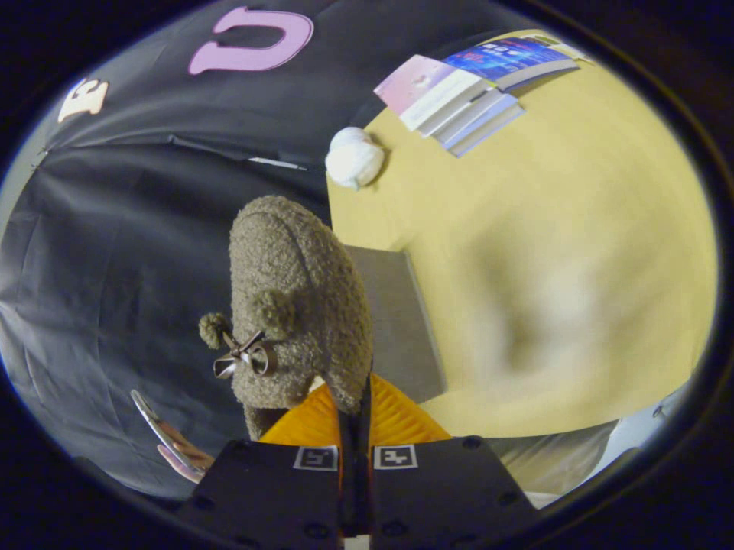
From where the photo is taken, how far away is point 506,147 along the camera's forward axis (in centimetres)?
28.5

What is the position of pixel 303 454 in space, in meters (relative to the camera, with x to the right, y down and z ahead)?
(-0.020, 0.066, 0.059)

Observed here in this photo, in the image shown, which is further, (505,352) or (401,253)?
(401,253)

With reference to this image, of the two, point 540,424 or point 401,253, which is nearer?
point 540,424

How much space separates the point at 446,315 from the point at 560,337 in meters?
0.17

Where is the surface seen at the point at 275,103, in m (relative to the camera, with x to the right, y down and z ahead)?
(-0.270, -0.609, 0.554)

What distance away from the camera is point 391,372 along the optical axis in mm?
277

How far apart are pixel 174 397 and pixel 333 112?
1.01 meters

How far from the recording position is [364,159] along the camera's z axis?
1.564ft

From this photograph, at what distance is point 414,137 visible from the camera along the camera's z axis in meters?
0.45

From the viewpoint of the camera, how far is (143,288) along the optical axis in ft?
1.38

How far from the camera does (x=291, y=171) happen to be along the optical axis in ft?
2.70

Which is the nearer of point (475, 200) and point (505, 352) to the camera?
point (505, 352)

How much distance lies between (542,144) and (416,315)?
0.35 metres

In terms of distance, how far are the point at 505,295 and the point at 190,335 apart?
62.8cm

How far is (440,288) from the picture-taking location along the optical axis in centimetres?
37.0

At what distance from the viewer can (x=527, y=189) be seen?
0.27m
